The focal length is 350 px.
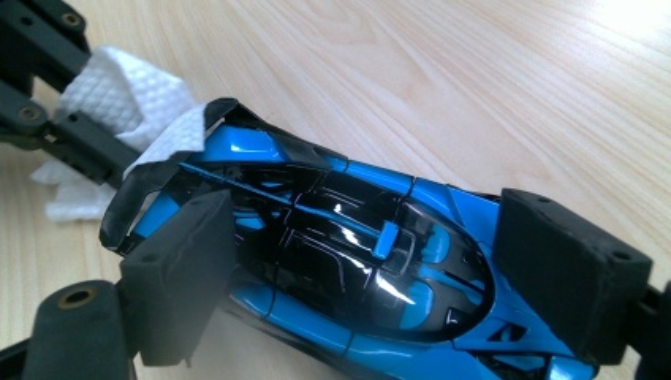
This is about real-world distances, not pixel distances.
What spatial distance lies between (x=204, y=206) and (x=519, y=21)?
0.217 metres

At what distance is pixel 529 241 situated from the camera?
0.255 ft

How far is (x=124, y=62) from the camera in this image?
118mm

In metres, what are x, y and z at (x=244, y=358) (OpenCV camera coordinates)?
(-0.030, 0.055, 0.112)

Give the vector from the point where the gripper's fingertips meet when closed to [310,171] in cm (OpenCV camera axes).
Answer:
(-1.7, -1.2, 0.0)

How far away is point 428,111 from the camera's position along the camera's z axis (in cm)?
16.8

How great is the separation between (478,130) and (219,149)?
11.4 cm

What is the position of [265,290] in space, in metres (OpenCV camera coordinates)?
(-0.020, 0.029, 0.099)

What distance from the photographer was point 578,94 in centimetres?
16.7

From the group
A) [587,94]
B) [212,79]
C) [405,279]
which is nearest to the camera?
[405,279]

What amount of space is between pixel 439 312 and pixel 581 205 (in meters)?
0.083

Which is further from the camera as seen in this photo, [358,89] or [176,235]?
[358,89]

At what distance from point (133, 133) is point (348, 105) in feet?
0.321

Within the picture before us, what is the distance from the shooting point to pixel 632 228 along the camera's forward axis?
12.6cm

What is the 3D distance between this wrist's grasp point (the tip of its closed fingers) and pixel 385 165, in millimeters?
45

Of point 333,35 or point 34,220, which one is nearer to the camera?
point 34,220

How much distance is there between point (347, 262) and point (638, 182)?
12.8 centimetres

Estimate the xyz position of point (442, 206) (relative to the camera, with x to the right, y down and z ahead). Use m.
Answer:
(0.035, 0.006, 0.111)

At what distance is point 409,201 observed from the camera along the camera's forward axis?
10.9 centimetres

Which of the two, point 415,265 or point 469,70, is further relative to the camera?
point 469,70

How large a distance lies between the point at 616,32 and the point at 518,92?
3.14 inches

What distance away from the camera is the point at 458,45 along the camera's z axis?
0.197 m

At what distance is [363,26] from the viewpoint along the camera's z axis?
8.50 inches

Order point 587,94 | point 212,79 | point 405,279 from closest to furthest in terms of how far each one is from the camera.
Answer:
point 405,279, point 587,94, point 212,79

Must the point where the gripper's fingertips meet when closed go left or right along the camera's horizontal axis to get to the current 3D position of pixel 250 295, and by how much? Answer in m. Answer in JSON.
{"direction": "left", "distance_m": 0.033}

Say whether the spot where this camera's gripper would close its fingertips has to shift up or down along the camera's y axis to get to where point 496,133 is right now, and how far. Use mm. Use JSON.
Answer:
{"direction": "up", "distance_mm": 32}

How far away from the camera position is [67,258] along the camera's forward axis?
0.139 m
